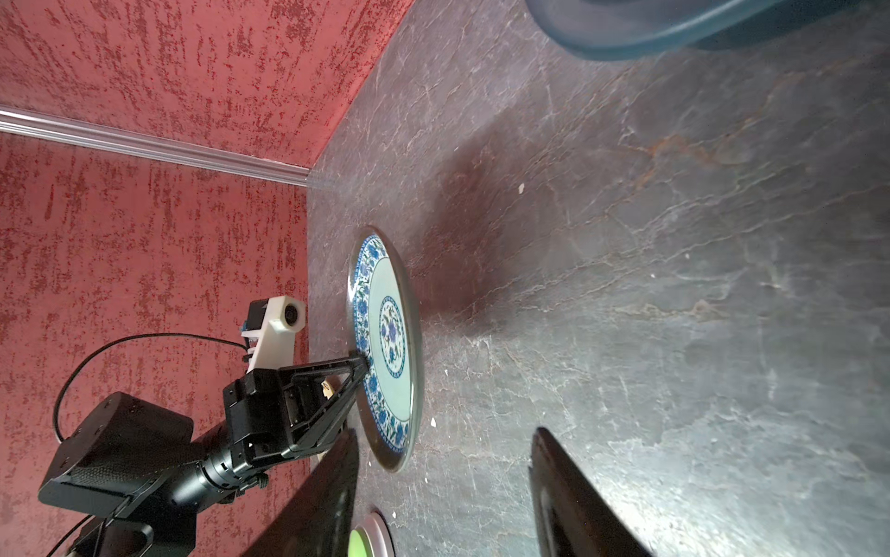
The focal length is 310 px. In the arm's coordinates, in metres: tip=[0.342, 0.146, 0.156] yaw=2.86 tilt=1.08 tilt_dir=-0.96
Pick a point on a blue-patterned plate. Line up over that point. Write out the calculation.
Blue-patterned plate: at (384, 318)
Spot straight below the gripper: (645, 383)
Offset right in the image ~ -0.133 m
Offset up in the image ~ 0.033 m
Image right, in the arm's axes = (cos(yaw), sin(yaw)) = (cos(2.86), sin(2.86)) = (-0.961, 0.278)
Image up, in the arm's axes = (-sin(yaw), cos(yaw)) = (-0.278, -0.961)
Move = offset right * image right + offset up * image up = -0.133 * (-0.961, 0.278) + 0.033 * (-0.278, -0.961) = (0.119, -0.069) m
New position = tip + move = (0.342, 0.146) + (0.119, -0.069) = (0.461, 0.077) m
Distance to move = sqrt(0.119**2 + (-0.069)**2) = 0.138 m
Lined up already (within 0.02 m)? 0.138 >= 0.02, so no
